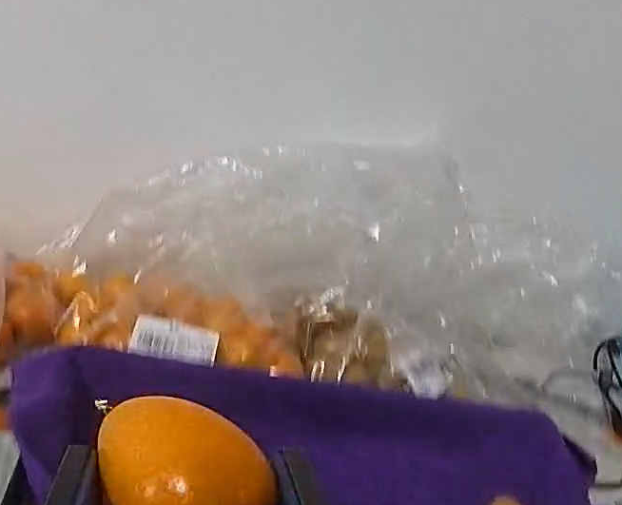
**Question:** Which is farther from the spot the photo was taken from, the spot at pixel [329, 152] or the spot at pixel [413, 90]?
**Answer:** the spot at pixel [413, 90]

**Question:** Depth estimate for the spot at pixel [437, 409], please.
**Answer:** ~0.362 metres

**Question:** For this photo, is the spot at pixel [197, 104] or the spot at pixel [595, 335] closer to the camera?
**Answer:** the spot at pixel [197, 104]

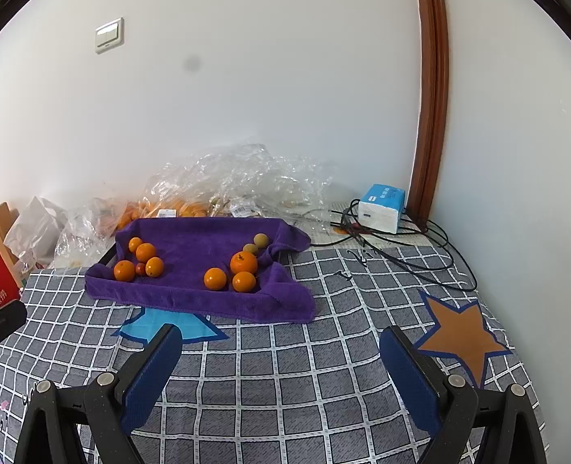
**Question:** Which is farther from the spot the photo was taken from, the spot at pixel [188, 295] or the spot at pixel [337, 415]?
**Answer:** the spot at pixel [188, 295]

**Question:** Depth estimate for the spot at pixel [380, 456], please.
**Answer:** ~0.150 metres

**Question:** For this photo, is the spot at pixel [140, 385] or the spot at pixel [391, 75] closer to the camera?
**Answer:** the spot at pixel [140, 385]

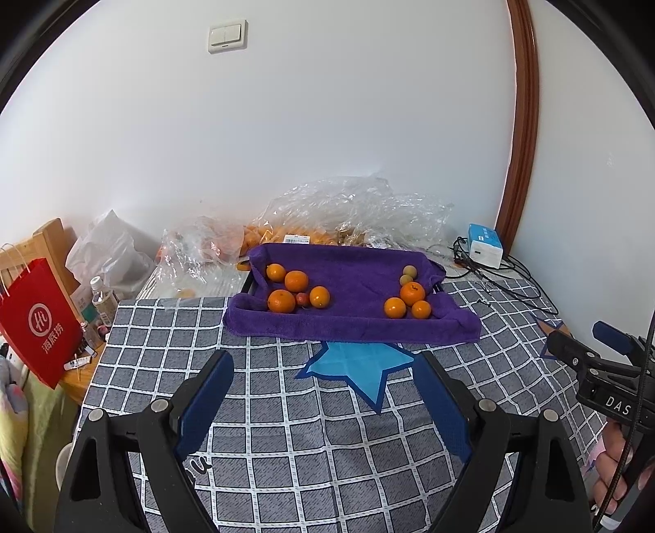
**Question:** Which is farther from the spot the photo was taken from, the spot at pixel [218, 270] or the spot at pixel [189, 317]?
**Answer:** the spot at pixel [218, 270]

**Question:** Depth estimate for the spot at pixel [237, 258], please.
**Answer:** ~0.444 metres

**Question:** For this photo, is the spot at pixel [492, 246] or the spot at pixel [221, 431] closer to the camera?
**Answer:** the spot at pixel [221, 431]

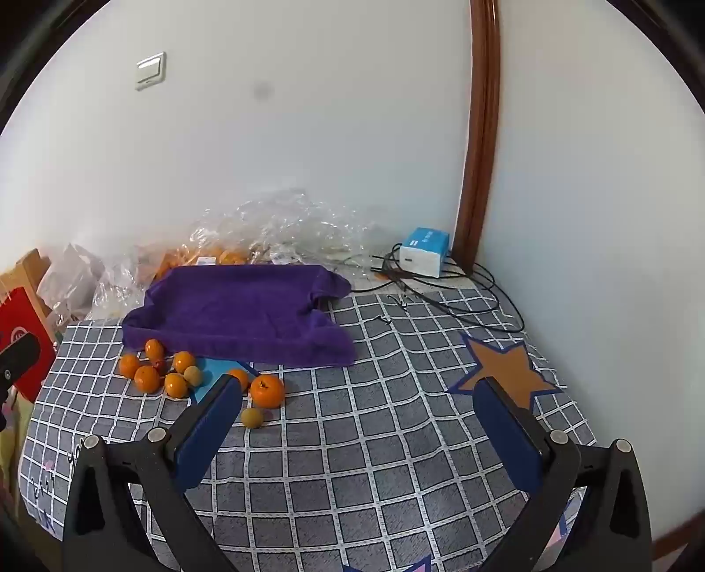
**Question:** Which is farther from the spot the photo was taken from, the spot at pixel [204, 426] or the spot at pixel [375, 315]?
**Answer:** the spot at pixel [375, 315]

**Question:** Depth estimate for the spot at pixel [447, 274], please.
**Answer:** ~0.573 metres

**Question:** For this photo, is the spot at pixel [253, 122] or the spot at pixel [148, 416] closer to the camera?
**Answer:** the spot at pixel [148, 416]

